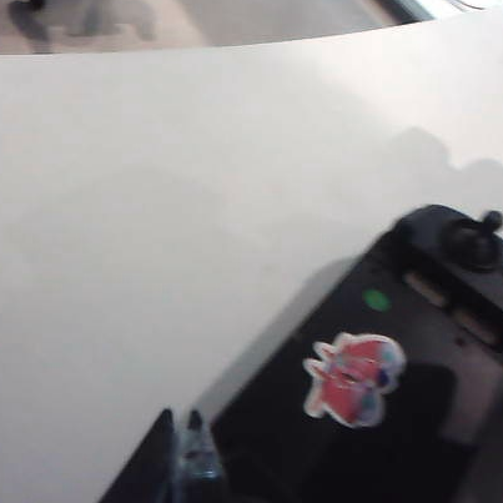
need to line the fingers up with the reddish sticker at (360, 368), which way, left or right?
right

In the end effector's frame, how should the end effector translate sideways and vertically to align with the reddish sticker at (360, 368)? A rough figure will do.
2 inches right and 4 inches down

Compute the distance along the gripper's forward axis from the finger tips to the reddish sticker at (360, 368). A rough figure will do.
around 4 inches

